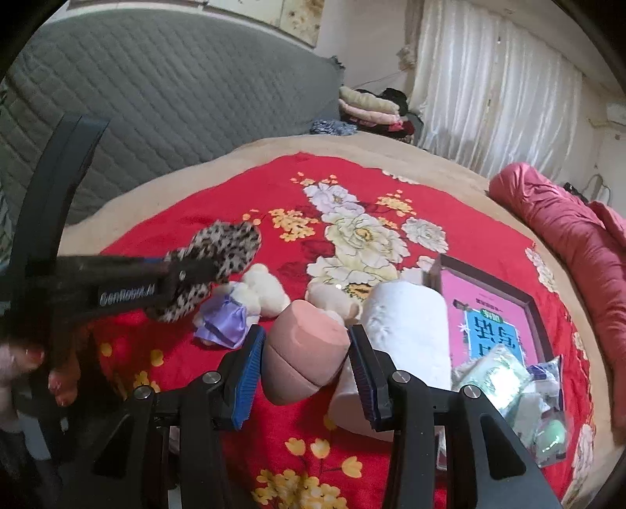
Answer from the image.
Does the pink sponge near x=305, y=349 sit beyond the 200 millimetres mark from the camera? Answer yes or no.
No
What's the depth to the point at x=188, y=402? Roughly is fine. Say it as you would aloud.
Sixty-two millimetres
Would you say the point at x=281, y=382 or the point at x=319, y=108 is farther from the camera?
The point at x=319, y=108
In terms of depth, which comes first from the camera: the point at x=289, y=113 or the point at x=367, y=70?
The point at x=289, y=113
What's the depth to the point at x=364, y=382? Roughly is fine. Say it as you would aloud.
Eighty-one millimetres
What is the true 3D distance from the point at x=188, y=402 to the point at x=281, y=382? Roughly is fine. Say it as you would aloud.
Forty-five millimetres
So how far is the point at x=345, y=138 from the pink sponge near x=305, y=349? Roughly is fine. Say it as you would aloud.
One thousand three hundred seventy millimetres
